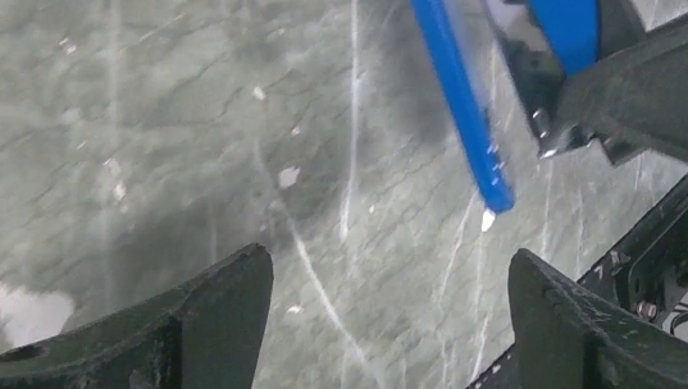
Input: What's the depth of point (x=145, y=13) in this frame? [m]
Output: 0.154 m
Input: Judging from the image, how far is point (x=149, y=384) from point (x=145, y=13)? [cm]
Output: 10.7 cm
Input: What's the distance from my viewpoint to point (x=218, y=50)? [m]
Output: 0.167 m
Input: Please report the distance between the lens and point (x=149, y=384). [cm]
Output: 8.4 cm
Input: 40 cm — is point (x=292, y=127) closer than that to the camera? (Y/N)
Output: Y
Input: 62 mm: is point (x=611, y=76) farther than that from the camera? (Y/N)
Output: Y
